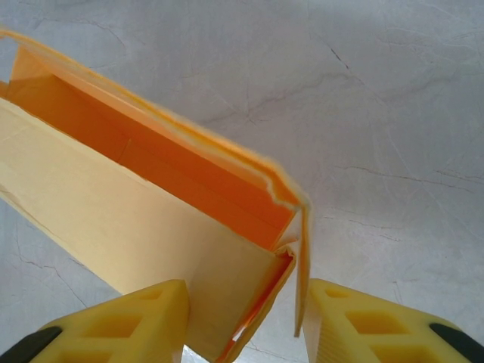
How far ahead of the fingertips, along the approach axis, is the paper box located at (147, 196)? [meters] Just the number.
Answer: 0.017
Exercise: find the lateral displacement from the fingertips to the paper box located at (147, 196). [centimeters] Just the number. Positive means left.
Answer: 3.1
